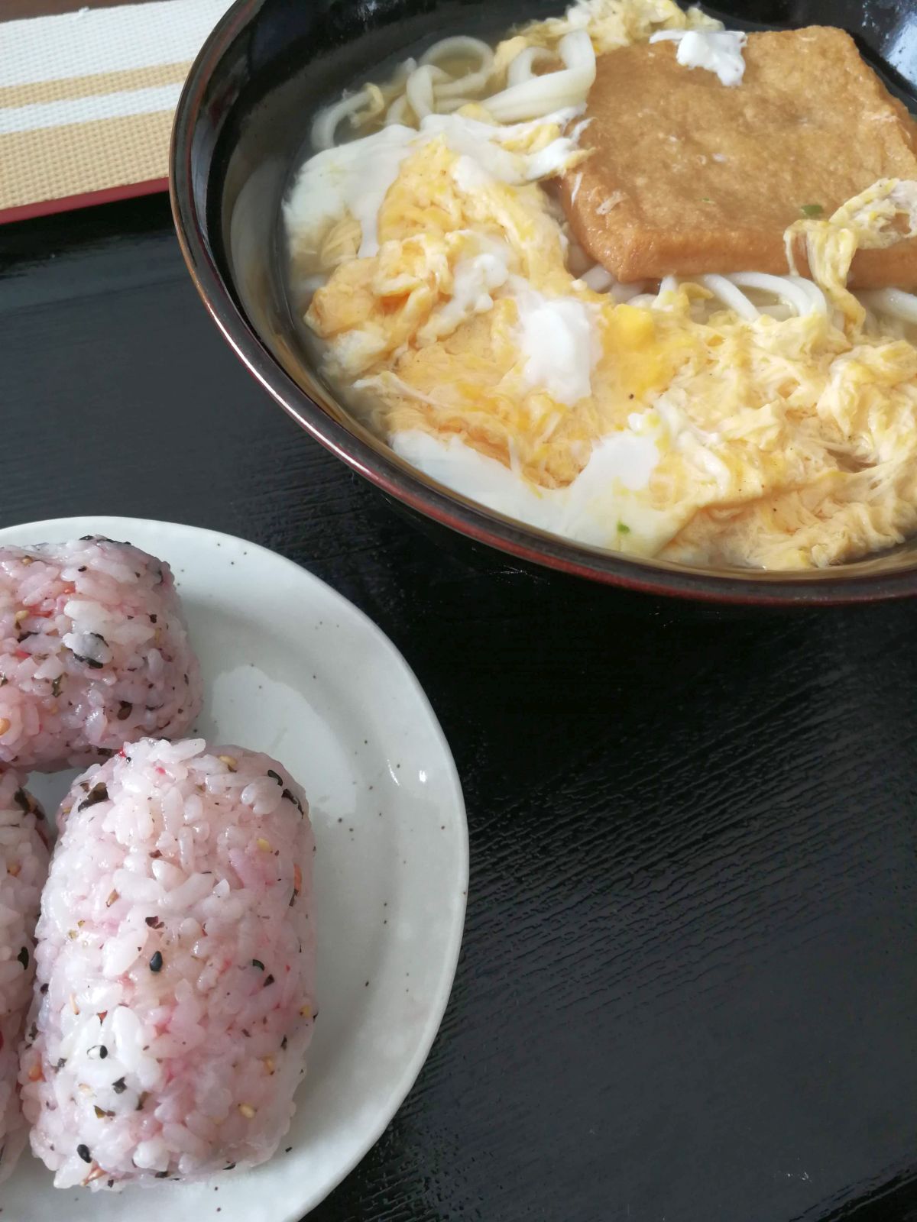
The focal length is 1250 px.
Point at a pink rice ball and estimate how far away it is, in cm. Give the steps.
Pixel: (170, 967)
Endpoints: (137, 1179), (203, 743)
Apparent size = sqrt((203 - 137)^2 + (1179 - 743)^2) = 441 px
Actual size ≈ 6.3 cm
Distance from the camera = focal length * actual size / apparent size = 1250 * 6.3 / 441 = 17.9 cm
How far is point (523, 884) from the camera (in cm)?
22.0
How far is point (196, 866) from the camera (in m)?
0.183
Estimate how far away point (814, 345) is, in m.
0.239
